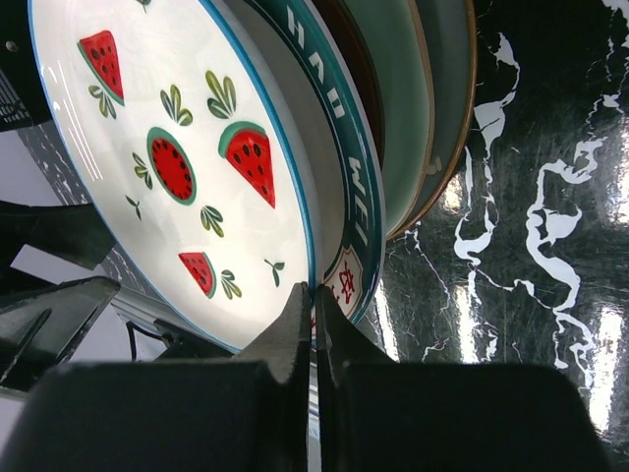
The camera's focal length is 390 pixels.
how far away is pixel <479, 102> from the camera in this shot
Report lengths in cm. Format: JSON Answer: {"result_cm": 17.8}
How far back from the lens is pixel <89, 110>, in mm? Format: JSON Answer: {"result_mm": 219}
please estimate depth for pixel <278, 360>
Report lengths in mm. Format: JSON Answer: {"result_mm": 76}
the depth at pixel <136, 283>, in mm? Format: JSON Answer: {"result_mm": 636}
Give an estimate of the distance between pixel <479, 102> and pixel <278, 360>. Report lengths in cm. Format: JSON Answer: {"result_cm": 15.8}
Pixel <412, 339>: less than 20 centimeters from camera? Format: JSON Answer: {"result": false}
